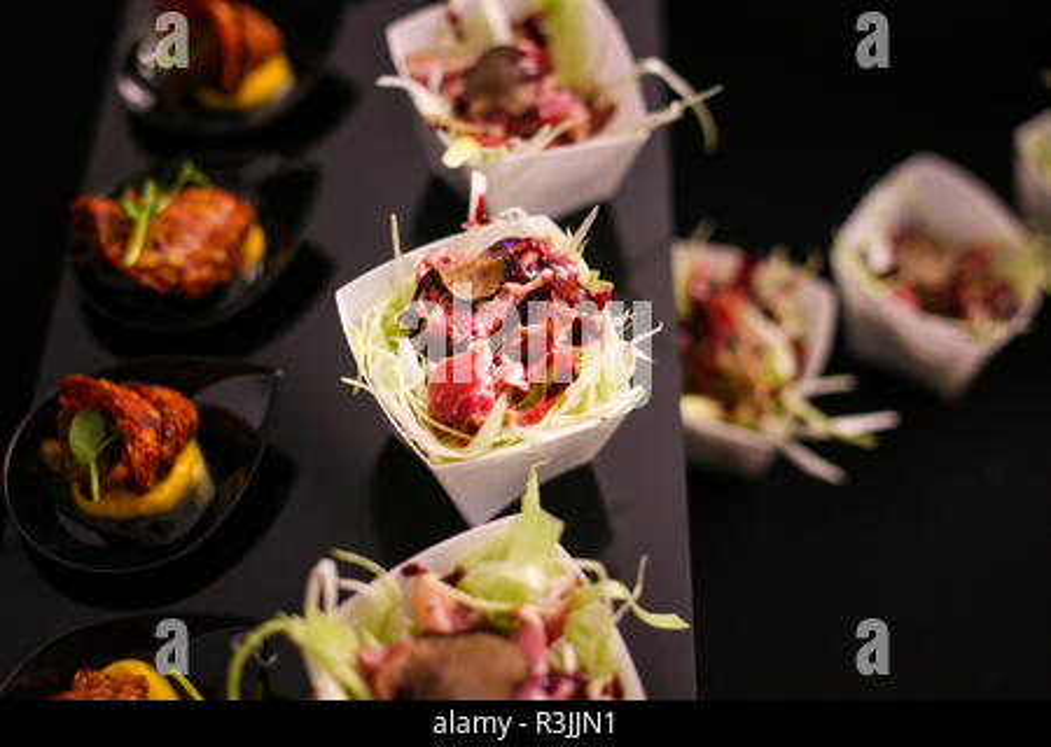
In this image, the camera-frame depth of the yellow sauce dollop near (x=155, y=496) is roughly 16.0 inches.
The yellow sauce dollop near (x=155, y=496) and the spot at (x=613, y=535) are 4.2 inches apart.
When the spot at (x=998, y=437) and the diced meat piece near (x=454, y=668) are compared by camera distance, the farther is the spot at (x=998, y=437).
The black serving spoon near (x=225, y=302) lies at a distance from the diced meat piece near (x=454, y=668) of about 5.1 inches.
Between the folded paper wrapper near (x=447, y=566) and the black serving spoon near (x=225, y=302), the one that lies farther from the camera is the black serving spoon.
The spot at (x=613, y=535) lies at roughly 16.1 inches from the camera.
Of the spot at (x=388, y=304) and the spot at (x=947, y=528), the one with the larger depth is the spot at (x=947, y=528).
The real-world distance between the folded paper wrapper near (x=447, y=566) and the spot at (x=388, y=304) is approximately 2.5 inches.
